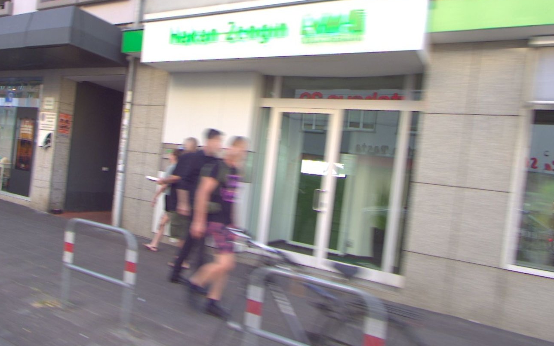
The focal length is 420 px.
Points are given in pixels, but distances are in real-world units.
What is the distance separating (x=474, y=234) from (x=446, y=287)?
2.34 feet

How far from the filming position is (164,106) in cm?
767

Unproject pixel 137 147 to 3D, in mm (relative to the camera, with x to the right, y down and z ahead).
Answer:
(-2678, -474, 7881)

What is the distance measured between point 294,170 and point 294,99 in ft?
4.42

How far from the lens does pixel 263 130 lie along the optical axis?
7.43 m

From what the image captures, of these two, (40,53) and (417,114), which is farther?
(40,53)

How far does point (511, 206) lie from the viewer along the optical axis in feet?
17.4

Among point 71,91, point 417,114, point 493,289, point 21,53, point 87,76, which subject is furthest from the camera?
point 71,91

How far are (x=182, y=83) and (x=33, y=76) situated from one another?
4454 millimetres

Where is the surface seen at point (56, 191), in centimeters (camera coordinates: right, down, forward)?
(-498, 39, 905)

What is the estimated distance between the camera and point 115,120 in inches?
411

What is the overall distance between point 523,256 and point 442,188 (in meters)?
1.71

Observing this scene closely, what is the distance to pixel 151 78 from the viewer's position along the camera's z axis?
780cm

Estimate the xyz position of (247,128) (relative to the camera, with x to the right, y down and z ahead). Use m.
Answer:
(-0.49, -0.69, 6.88)

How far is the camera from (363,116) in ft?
23.7

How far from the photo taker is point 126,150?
7.96 metres

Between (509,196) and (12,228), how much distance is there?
25.1 ft

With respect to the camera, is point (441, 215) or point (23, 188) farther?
point (23, 188)

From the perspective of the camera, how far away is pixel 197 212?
4150 mm

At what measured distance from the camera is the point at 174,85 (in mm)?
7561

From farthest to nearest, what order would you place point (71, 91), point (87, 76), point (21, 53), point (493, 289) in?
point (71, 91), point (87, 76), point (21, 53), point (493, 289)

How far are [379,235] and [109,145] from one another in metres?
6.80
